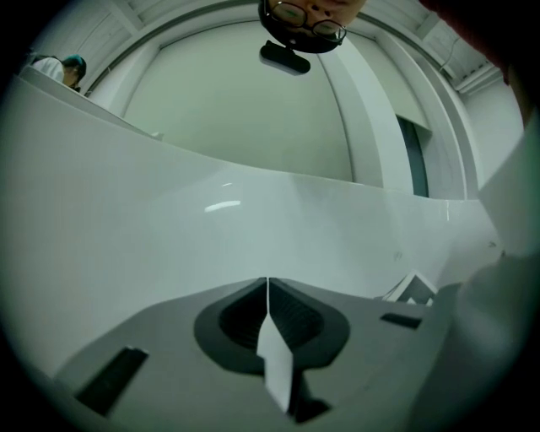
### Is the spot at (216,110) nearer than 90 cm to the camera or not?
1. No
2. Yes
2

